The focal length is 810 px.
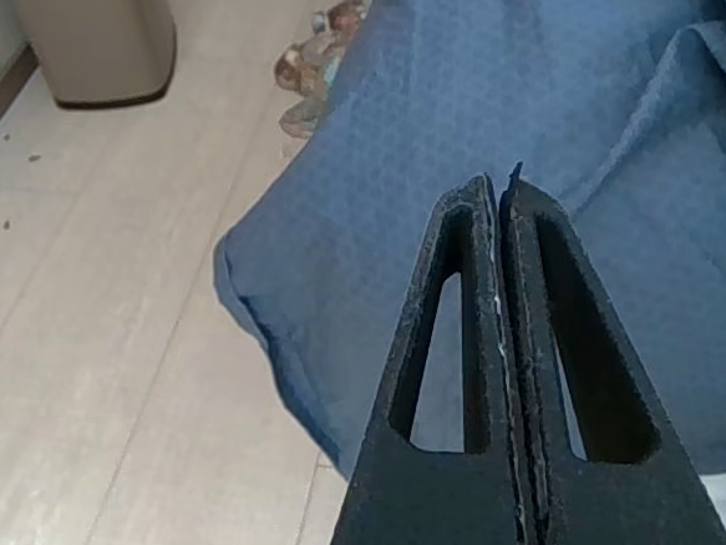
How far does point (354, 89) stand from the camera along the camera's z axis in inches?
14.19

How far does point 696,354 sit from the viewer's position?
302 mm

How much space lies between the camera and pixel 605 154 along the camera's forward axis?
0.313 meters

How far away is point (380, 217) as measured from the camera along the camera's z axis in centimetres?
34.8

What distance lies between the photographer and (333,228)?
1.182ft

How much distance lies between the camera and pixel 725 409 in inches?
12.01

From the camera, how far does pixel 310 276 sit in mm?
371
